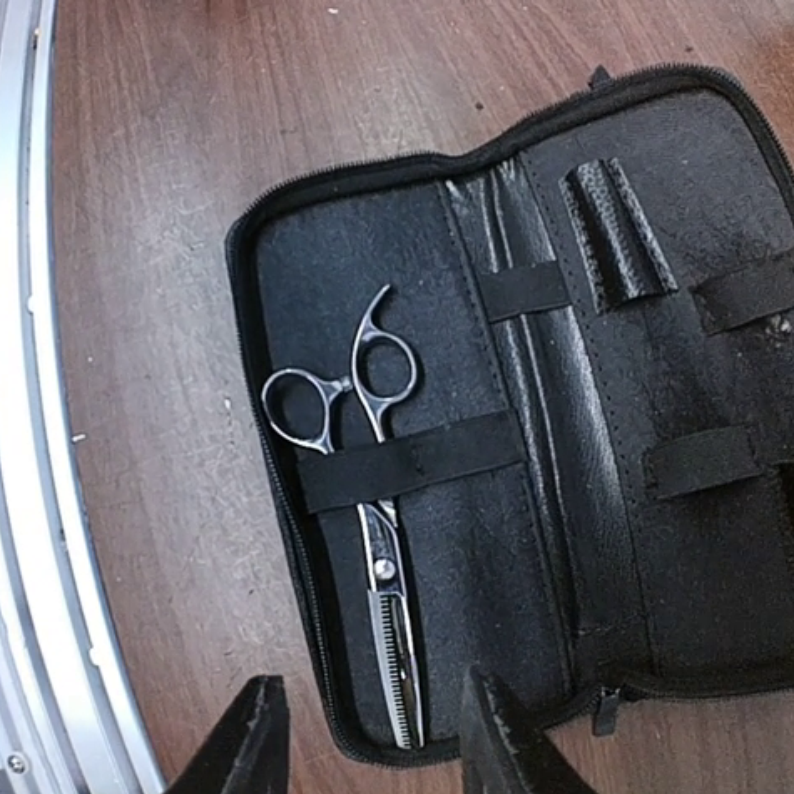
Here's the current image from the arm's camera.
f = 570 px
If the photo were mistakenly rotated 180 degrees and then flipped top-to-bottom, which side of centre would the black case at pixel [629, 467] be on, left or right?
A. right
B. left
B
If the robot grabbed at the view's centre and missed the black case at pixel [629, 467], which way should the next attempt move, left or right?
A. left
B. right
B
